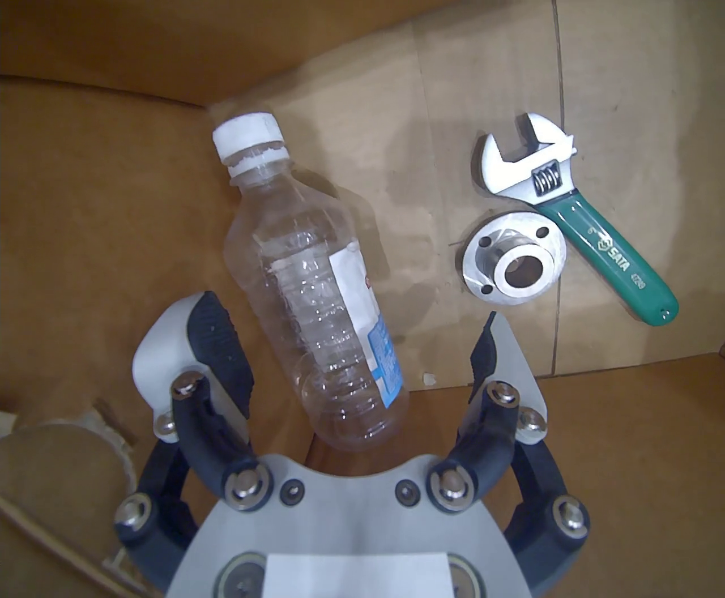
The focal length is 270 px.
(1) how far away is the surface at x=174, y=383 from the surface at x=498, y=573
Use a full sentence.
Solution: The direct distance between the surface at x=498, y=573 and the surface at x=174, y=383 works out to 0.090 m.
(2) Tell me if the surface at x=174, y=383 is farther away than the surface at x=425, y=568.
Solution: yes
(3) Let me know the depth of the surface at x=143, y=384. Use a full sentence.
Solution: The camera sees the surface at x=143, y=384 at a depth of 0.081 m.
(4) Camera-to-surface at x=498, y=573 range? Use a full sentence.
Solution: From where the picture was taken, the surface at x=498, y=573 is about 0.049 m away.
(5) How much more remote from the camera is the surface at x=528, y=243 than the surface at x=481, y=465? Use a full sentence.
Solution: The distance from the camera to the surface at x=528, y=243 exceeds that to the surface at x=481, y=465 by 0.093 m.
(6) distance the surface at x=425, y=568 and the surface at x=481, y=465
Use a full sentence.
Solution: The vector from the surface at x=425, y=568 to the surface at x=481, y=465 has a length of 0.026 m.
